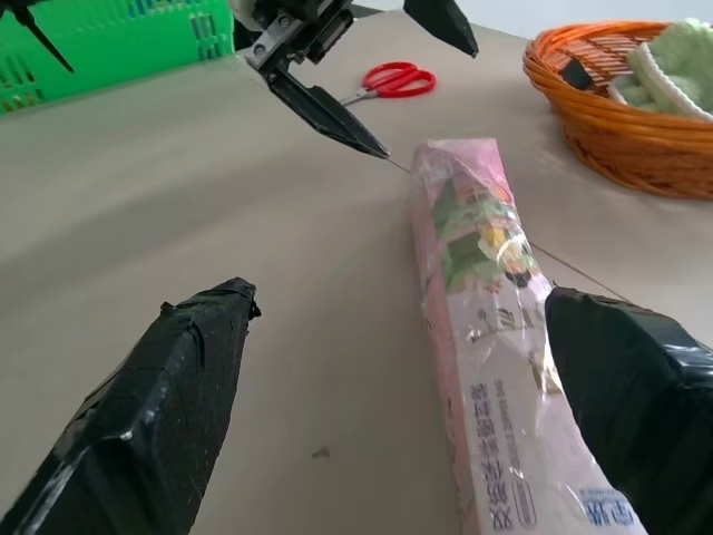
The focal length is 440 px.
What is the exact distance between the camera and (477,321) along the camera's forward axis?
19.4 cm

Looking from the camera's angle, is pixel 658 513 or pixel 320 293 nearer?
pixel 658 513

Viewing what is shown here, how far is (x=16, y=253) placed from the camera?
322 mm

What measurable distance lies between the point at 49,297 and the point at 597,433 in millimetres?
321

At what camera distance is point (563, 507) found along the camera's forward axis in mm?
136

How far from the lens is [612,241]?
298mm

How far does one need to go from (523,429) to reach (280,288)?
17.2 cm

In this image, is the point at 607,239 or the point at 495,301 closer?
the point at 495,301

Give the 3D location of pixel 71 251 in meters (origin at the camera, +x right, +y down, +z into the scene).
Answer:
(-0.204, -0.012, 0.322)

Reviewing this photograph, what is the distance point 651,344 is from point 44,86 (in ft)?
2.148

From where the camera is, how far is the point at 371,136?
0.260 metres

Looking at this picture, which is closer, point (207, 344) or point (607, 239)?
point (207, 344)

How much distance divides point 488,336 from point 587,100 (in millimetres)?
238

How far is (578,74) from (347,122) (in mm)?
296

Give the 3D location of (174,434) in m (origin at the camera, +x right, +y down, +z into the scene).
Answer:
(-0.025, 0.024, 0.062)

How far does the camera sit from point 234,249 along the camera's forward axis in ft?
1.033

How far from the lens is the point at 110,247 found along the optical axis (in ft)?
1.059

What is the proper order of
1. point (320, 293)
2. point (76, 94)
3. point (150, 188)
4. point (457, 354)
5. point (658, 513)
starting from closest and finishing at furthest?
point (658, 513), point (457, 354), point (320, 293), point (150, 188), point (76, 94)

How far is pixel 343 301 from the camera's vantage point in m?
0.272

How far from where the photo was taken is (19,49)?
488 mm

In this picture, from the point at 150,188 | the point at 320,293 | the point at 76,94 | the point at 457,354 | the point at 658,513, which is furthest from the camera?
the point at 76,94

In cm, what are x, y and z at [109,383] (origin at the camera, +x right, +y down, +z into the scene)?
(-3.4, 1.6, 6.2)

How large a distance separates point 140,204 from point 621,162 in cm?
38.9
